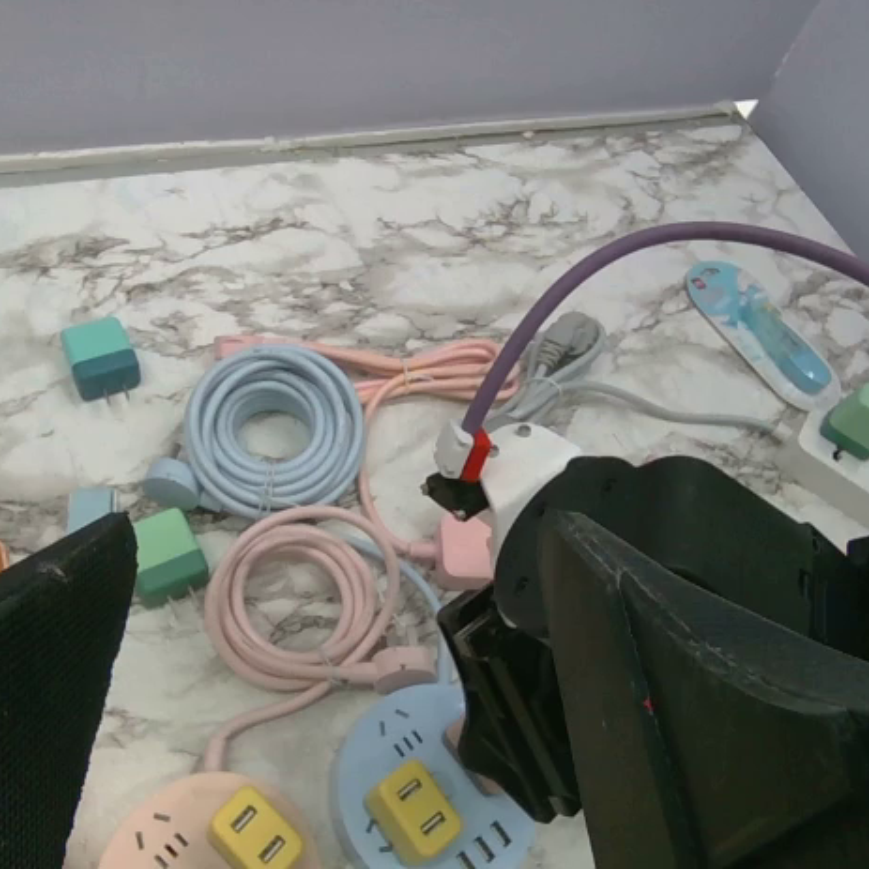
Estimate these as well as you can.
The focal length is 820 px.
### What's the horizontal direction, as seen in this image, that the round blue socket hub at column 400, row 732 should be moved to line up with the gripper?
Left.

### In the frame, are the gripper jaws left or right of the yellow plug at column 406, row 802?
Left.

